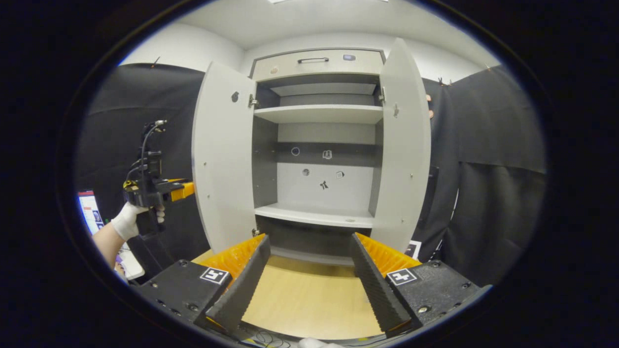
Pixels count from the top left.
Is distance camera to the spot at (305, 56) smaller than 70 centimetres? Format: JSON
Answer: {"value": true}
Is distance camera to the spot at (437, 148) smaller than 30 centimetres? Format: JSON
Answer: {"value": false}
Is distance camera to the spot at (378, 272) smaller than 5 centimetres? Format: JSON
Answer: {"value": false}
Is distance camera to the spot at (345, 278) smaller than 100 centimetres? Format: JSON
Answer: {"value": true}
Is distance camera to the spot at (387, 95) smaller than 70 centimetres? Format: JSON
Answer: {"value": true}
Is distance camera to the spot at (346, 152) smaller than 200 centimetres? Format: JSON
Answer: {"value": true}
